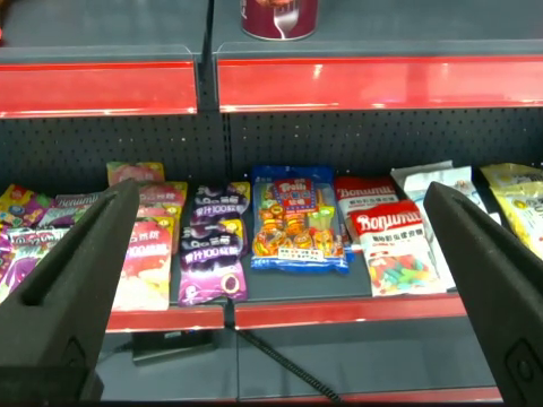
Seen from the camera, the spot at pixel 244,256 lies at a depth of 63.4 centimetres.
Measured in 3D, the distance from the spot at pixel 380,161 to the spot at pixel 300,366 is 52.6 centimetres.
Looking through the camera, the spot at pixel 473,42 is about 29.7 centimetres away.
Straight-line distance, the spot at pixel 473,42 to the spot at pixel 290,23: 14.4 centimetres.
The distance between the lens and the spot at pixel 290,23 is 29.6 centimetres.
